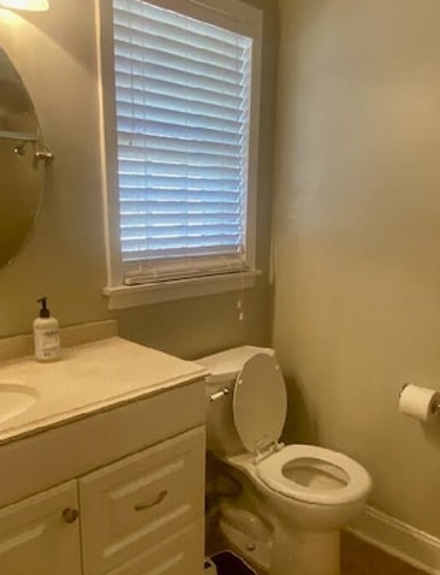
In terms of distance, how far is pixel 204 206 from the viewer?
6.96 feet

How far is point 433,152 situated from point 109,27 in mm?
1126

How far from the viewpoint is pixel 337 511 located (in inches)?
66.4

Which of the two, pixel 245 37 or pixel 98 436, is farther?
pixel 245 37

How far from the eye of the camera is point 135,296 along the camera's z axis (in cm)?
191

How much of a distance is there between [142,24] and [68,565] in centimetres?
164

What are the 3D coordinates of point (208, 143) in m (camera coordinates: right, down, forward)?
(-0.04, -0.53, 2.10)

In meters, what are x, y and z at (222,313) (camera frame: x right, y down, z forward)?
(0.02, 0.12, 2.24)

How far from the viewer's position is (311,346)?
2.27 m

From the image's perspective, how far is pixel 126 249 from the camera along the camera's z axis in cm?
189

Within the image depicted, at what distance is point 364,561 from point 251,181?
5.27 ft

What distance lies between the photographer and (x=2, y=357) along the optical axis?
158cm

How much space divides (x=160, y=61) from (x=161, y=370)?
3.55ft

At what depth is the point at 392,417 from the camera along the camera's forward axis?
2022 millimetres

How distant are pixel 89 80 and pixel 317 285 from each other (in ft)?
3.74

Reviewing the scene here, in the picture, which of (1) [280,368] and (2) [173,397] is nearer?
(2) [173,397]

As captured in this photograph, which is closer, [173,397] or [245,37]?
[173,397]

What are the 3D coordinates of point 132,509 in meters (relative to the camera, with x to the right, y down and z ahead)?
(-0.23, 0.59, 1.37)

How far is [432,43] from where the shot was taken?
183 centimetres

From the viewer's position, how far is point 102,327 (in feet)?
5.99

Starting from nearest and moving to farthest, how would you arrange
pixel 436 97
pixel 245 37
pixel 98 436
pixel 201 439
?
pixel 98 436 → pixel 201 439 → pixel 436 97 → pixel 245 37

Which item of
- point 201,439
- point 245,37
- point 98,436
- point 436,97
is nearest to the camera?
point 98,436

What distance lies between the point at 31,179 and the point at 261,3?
3.94 feet
